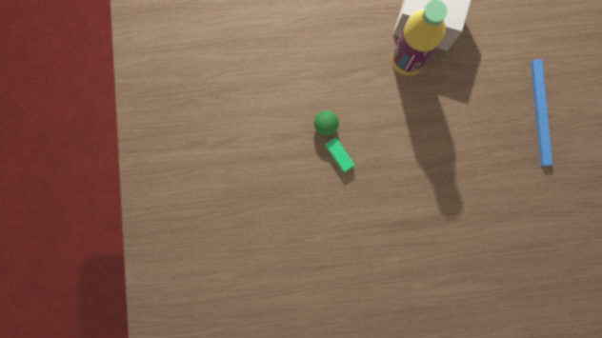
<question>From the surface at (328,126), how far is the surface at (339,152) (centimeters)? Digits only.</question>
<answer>4.8</answer>
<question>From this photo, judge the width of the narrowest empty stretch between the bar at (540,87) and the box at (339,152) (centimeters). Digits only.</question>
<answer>29.9</answer>
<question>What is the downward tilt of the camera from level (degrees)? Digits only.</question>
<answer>81</answer>
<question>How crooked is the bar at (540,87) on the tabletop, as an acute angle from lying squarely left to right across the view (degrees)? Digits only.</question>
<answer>89</answer>
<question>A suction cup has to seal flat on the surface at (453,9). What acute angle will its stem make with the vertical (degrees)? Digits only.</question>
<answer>0</answer>
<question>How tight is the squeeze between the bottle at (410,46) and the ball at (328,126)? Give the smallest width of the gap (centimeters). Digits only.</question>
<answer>13.1</answer>
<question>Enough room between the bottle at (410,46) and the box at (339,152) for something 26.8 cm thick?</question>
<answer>nope</answer>
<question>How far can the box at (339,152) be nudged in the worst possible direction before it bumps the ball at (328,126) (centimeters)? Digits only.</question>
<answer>0.7</answer>
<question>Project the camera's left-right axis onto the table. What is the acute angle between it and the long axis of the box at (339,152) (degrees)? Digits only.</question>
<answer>57</answer>
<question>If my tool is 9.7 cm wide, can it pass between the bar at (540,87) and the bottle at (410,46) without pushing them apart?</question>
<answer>yep</answer>
